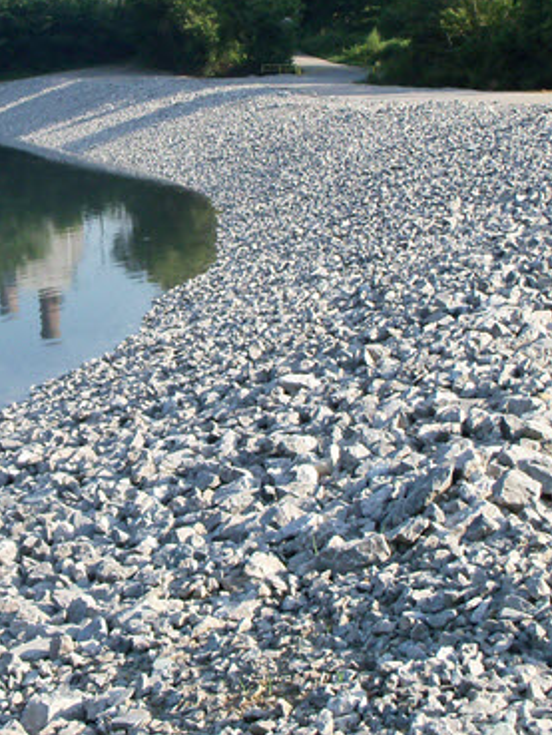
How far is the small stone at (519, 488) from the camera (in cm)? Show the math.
Edges: (497, 481), (532, 503)
Real span ≈ 19.3 cm
Span in pixels = sqrt((532 - 497)^2 + (503 - 481)^2) = 41 px
Focal length ≈ 1250 px
Depth = focal length * real span / span in pixels = 1250 * 19.3 / 41 = 588.4 cm
